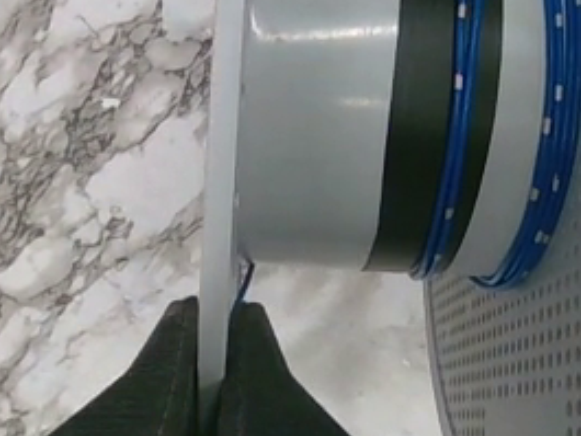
Operator: depth of pixel (x=457, y=290)
Roughly is fine. Answer in a sentence.
Robot: Relative to the camera, pixel (x=457, y=290) sits at a depth of 0.21 meters.
Operator: Checking: how far is the spool hub at (x=340, y=93) from my camera right now? Roughly is fine. Answer in a sentence.
Robot: Seen from the camera, the spool hub at (x=340, y=93) lies at a depth of 0.15 meters.
Operator: Pixel (x=292, y=73) is how far from the camera? Roughly is fine. Answer in a sentence.
Robot: Relative to the camera, pixel (x=292, y=73) sits at a depth of 0.15 meters.
Operator: In this picture, how far from the camera is pixel (x=163, y=51)? Roughly is fine. Answer in a sentence.
Robot: The distance from the camera to pixel (x=163, y=51) is 0.40 meters.
Operator: At what distance from the camera does pixel (x=204, y=14) appear? Roughly is fine. Answer in a sentence.
Robot: From the look of it, pixel (x=204, y=14) is 0.40 meters from the camera.
Operator: Let me know the depth of pixel (x=520, y=316). Roughly is fine. Answer in a sentence.
Robot: Relative to the camera, pixel (x=520, y=316) sits at a depth of 0.18 meters.
